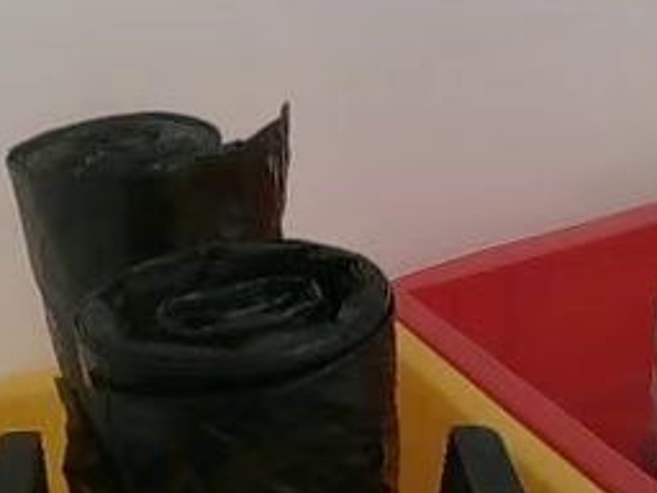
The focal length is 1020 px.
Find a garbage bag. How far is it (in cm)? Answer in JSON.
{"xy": [232, 394], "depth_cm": 13.5}
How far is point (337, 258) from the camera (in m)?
0.15
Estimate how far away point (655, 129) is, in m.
0.43
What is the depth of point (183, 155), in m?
0.20
